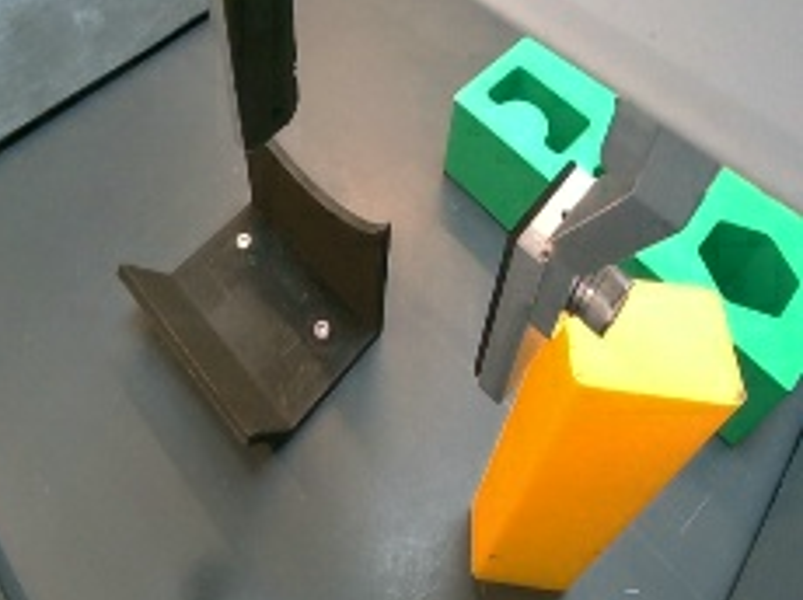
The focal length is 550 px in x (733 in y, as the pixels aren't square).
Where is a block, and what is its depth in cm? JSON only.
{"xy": [595, 430], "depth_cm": 17.2}
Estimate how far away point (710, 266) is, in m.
0.344
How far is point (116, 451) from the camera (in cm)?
31.1
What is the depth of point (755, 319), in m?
0.290
